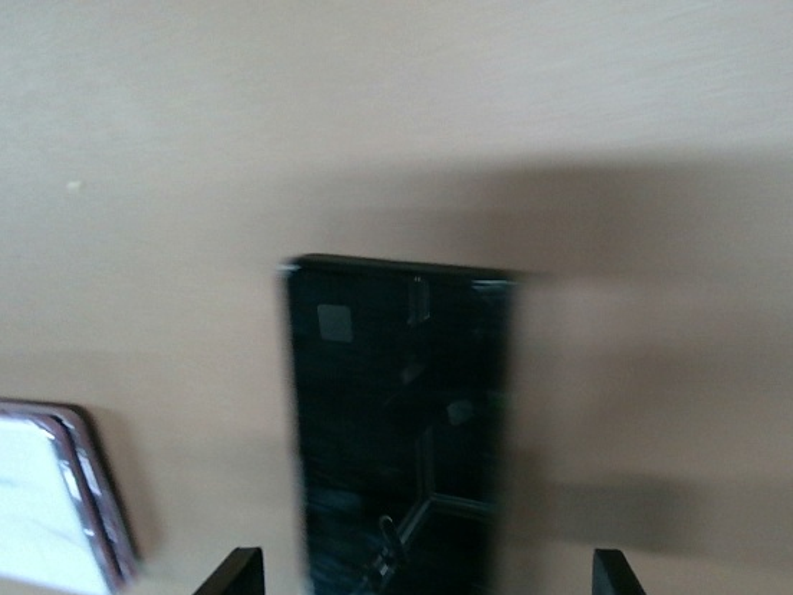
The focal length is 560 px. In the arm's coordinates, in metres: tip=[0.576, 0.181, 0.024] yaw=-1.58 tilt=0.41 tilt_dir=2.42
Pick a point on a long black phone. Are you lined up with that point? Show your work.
Long black phone: at (400, 466)
Spot straight below the gripper: (439, 539)
Offset right in the picture ~ -0.011 m
Offset up in the picture ~ 0.026 m
Picture right, in the arm's axes = (cos(yaw), sin(yaw)) = (cos(-1.58), sin(-1.58)) = (-0.009, -1.000)
Picture up, in the arm's axes = (-sin(yaw), cos(yaw)) = (1.000, -0.009)
Move = offset right * picture right + offset up * picture up = -0.011 * (-0.009, -1.000) + 0.026 * (1.000, -0.009) = (0.026, 0.011) m
Target = tip + move = (0.576, 0.181) + (0.026, 0.011) = (0.602, 0.192) m
Length of the move = sqrt(0.026**2 + 0.011**2) = 0.028 m
Lined up (within 0.02 m)? 0.028 >= 0.02, so no
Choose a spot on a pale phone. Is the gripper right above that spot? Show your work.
Pale phone: at (50, 503)
Spot straight below the gripper: (439, 539)
Offset right in the picture ~ -0.170 m
Offset up in the picture ~ -0.022 m (as if seen from straight overhead; perspective puts the point's pixel above the landing spot)
Picture right, in the arm's axes = (cos(yaw), sin(yaw)) = (cos(-1.58), sin(-1.58)) = (-0.009, -1.000)
Picture up, in the arm's axes = (-sin(yaw), cos(yaw)) = (1.000, -0.009)
Move = offset right * picture right + offset up * picture up = -0.170 * (-0.009, -1.000) + (-0.022) * (1.000, -0.009) = (-0.020, 0.170) m
Target = tip + move = (0.576, 0.181) + (-0.020, 0.170) = (0.556, 0.351) m
Length of the move = sqrt((-0.020)**2 + 0.170**2) = 0.171 m
Lined up (within 0.02 m)? 0.171 >= 0.02, so no
